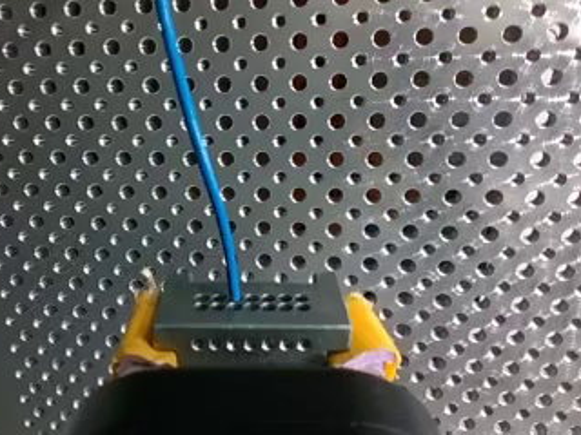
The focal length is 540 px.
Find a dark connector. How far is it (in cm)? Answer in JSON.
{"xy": [253, 314], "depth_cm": 11.5}
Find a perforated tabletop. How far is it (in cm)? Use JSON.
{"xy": [447, 136], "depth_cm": 27.9}
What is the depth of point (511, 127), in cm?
27.2
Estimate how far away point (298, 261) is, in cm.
31.9
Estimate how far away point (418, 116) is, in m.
0.280
